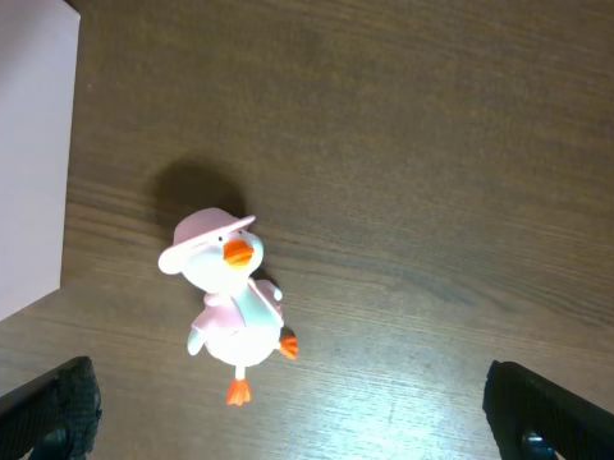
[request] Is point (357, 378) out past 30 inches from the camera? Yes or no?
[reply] No.
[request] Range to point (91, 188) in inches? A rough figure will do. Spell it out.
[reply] Eleven inches.
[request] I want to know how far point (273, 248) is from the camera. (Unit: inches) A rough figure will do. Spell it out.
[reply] Twelve inches.
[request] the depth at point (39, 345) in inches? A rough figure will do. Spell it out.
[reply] Twelve inches.
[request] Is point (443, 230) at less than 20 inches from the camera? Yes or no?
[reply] Yes.
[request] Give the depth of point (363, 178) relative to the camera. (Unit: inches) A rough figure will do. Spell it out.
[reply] Twelve inches.
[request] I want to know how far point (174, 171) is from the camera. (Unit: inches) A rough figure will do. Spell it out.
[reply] Eleven inches.
